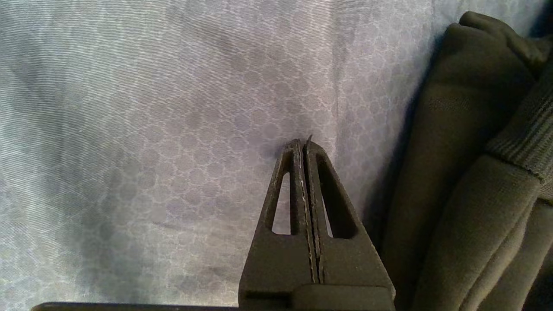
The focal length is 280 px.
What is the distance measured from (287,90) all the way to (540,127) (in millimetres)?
97

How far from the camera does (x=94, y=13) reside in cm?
9.2

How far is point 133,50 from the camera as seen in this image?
98 mm

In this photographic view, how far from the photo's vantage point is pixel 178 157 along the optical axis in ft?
0.370

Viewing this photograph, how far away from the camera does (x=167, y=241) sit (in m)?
0.119

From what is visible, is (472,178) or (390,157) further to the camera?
(390,157)

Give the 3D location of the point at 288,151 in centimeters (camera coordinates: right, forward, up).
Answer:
(0.5, 11.9, 0.3)

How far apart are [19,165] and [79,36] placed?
0.048 metres

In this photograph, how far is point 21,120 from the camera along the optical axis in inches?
3.63

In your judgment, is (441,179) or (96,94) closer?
(96,94)

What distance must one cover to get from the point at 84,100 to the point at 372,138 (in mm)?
132

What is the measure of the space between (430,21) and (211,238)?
162 millimetres

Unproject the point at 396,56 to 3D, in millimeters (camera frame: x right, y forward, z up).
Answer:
(64, 148, 54)

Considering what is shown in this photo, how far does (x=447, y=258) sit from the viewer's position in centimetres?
12.1

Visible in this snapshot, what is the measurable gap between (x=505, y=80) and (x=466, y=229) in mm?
74

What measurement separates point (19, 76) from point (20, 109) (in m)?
0.010

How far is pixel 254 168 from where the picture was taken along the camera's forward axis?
0.126m

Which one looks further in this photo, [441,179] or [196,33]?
[441,179]

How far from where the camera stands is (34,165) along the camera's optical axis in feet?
0.316

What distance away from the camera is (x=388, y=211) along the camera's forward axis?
167 millimetres

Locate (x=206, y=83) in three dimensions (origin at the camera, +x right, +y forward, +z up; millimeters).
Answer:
(-28, 111, 30)
